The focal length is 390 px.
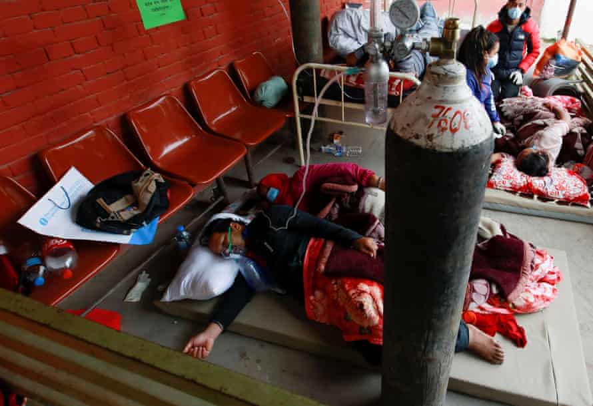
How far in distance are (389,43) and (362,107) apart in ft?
5.54

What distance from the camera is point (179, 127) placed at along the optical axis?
2834 mm

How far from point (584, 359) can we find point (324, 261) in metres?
1.18

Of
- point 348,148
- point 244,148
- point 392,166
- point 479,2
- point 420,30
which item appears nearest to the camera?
point 392,166

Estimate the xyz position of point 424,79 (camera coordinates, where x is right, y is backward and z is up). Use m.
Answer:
(0.24, -0.74, 0.24)

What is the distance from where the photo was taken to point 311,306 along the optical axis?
1879mm

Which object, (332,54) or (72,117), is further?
(332,54)

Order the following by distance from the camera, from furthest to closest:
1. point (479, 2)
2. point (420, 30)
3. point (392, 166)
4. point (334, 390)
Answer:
point (479, 2)
point (420, 30)
point (334, 390)
point (392, 166)

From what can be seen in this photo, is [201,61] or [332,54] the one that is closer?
[201,61]

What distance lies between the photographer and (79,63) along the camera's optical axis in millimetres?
2365

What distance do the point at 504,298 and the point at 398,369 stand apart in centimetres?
84

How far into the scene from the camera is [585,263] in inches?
87.0

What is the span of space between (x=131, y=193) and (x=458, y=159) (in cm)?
199

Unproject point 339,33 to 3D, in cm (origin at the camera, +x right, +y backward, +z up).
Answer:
(49, -444, 194)

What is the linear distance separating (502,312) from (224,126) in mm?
2287

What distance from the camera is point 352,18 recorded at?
4379 mm

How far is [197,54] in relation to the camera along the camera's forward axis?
3096mm

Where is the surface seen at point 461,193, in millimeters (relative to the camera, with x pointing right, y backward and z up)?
(326, -767, 19)

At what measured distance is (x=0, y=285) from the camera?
1833 millimetres

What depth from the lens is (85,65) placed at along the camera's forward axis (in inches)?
94.4

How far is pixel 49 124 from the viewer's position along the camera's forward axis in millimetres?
2277

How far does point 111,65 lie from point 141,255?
4.16ft

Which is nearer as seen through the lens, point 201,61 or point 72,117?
point 72,117
